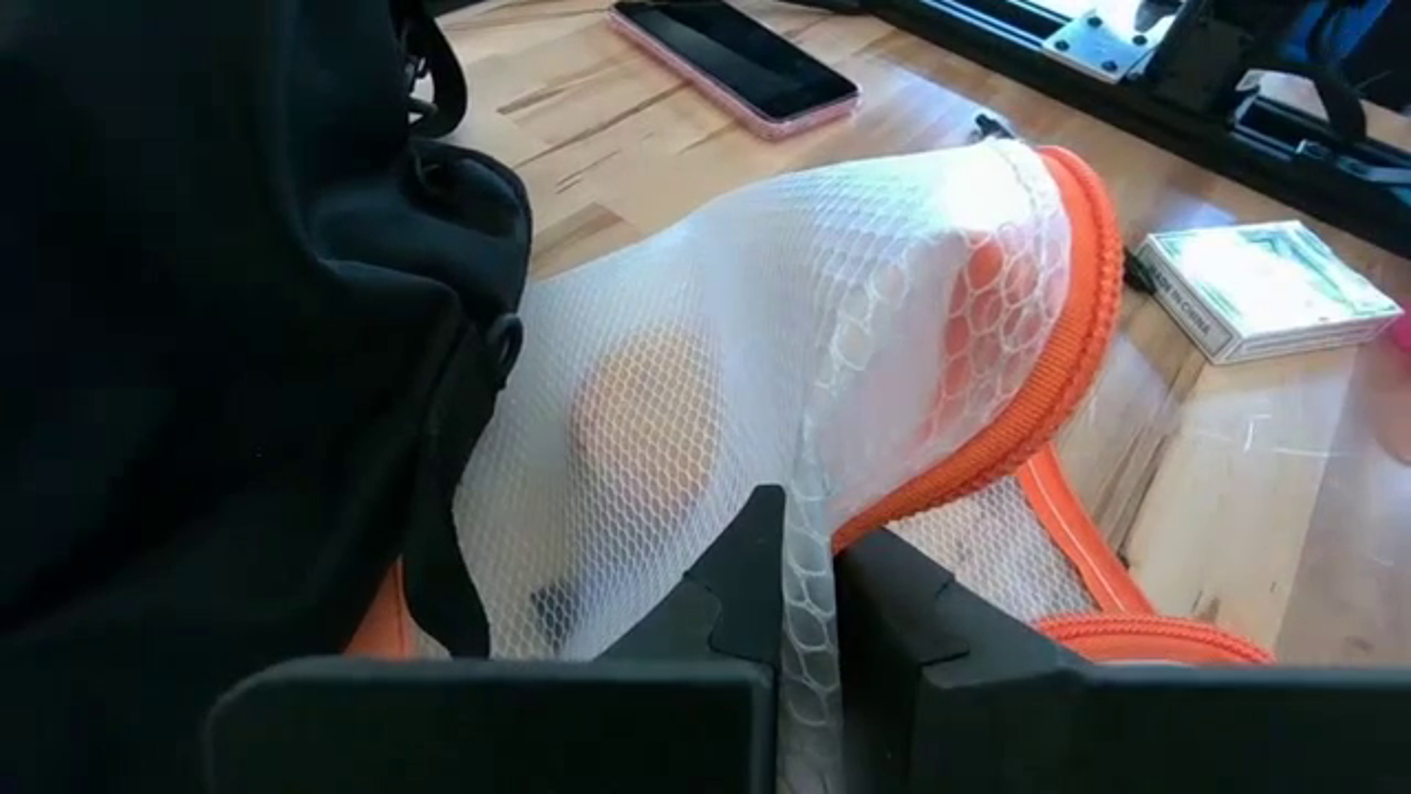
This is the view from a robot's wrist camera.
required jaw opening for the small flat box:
98 mm
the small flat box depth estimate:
316 mm
